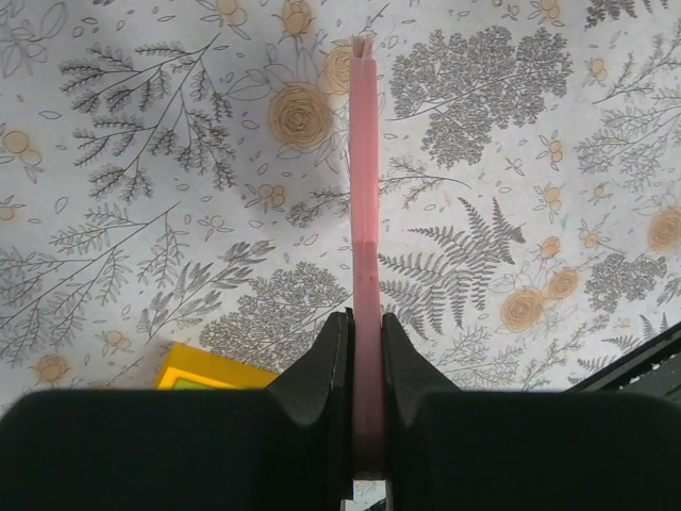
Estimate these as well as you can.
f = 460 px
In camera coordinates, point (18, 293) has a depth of 29.6 centimetres.
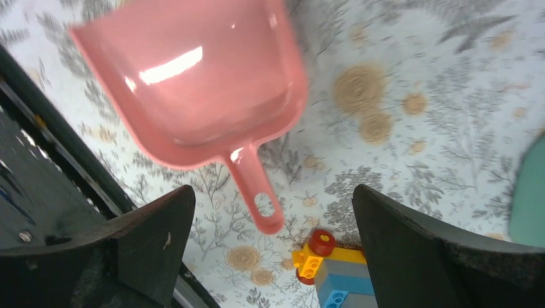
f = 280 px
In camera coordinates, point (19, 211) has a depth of 26.1 centimetres.
